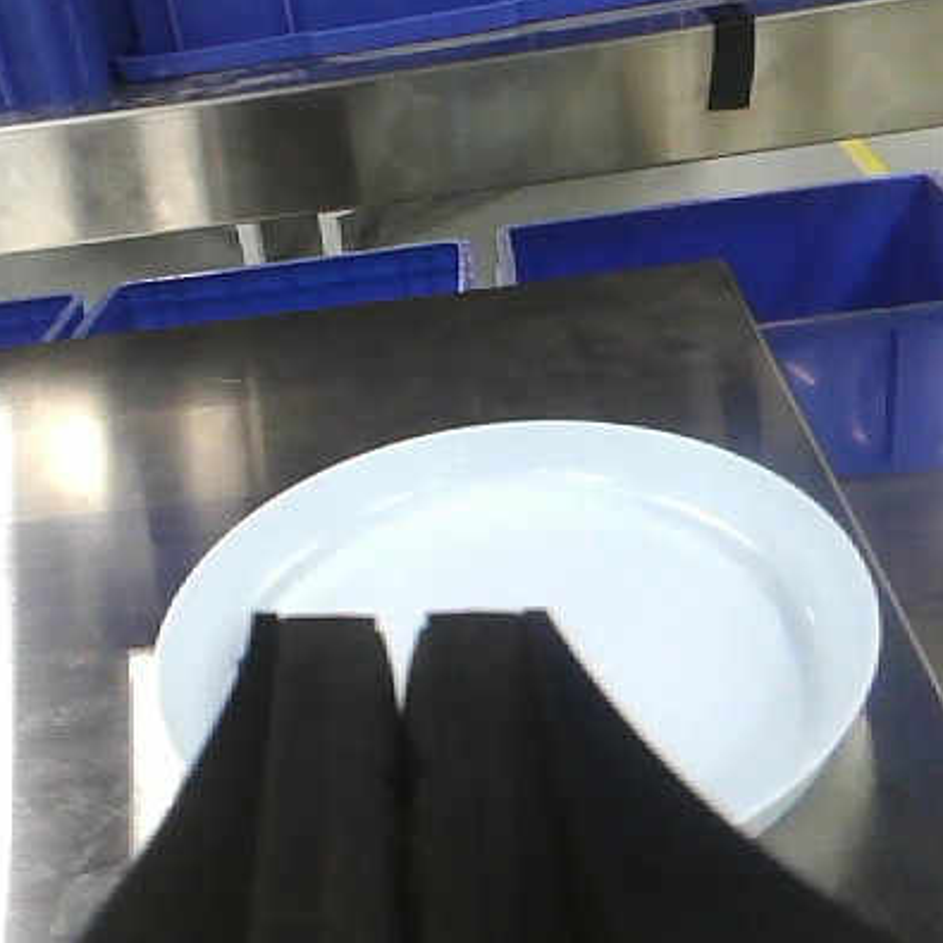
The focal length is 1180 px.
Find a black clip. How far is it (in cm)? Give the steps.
Location: (726, 58)
Edges: (731, 3), (731, 108)
Size in the image = 108 - 3 = 105 px
Real size ≈ 4.5 cm
Depth = focal length × real size / size in the image = 1180 × 4.5 / 105 = 50.6 cm
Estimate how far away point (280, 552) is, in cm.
36.2
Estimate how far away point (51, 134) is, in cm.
53.0
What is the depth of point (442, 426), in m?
0.439
